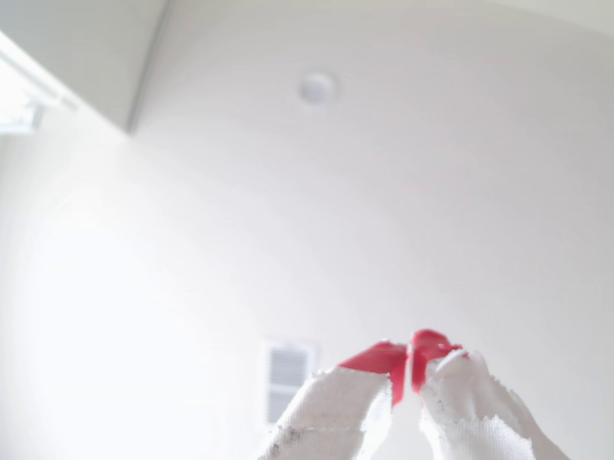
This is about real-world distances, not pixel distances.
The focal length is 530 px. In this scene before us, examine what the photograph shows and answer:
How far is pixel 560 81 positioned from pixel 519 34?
0.135 metres

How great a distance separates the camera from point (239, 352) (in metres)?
0.973

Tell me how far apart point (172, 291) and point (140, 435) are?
33.0cm

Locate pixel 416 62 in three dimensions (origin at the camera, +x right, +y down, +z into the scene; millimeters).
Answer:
(211, -336, 986)

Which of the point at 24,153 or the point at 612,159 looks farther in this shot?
the point at 24,153

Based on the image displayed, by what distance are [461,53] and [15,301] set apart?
1136 millimetres

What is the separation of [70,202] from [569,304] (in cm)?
106.4

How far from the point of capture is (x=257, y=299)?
97.7cm

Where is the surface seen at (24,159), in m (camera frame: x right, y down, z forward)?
(-0.687, -0.169, 1.049)

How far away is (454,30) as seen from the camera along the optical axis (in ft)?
3.235

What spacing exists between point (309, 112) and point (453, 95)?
0.285 meters

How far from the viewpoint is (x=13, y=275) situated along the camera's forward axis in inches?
40.68

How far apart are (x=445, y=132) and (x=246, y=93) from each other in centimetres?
39.6

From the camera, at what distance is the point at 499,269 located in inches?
37.22

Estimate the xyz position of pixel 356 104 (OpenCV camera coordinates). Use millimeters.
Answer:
(91, -242, 988)

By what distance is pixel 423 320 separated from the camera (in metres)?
0.950

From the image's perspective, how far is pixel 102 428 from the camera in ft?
3.242

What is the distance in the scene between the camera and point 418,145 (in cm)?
97.4

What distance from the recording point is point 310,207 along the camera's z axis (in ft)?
3.218
